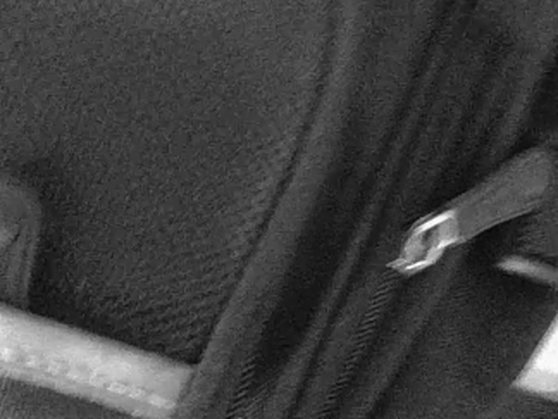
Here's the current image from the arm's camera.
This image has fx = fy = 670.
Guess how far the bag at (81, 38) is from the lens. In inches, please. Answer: 4.6 in.
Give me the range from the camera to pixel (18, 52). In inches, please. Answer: 4.6 in from the camera.
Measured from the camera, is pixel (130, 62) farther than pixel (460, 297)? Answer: no
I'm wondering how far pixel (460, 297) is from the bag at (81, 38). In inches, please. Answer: I get 3.8 in.
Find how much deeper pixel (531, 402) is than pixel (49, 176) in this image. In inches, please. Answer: Close to 3.4 in.
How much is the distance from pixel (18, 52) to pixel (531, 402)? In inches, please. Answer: Somewhere around 6.7 in.
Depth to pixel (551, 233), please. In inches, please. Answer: It's 5.8 in away.
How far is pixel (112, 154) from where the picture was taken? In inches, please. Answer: Close to 4.6 in.
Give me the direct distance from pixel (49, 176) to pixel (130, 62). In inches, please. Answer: ~0.9 in
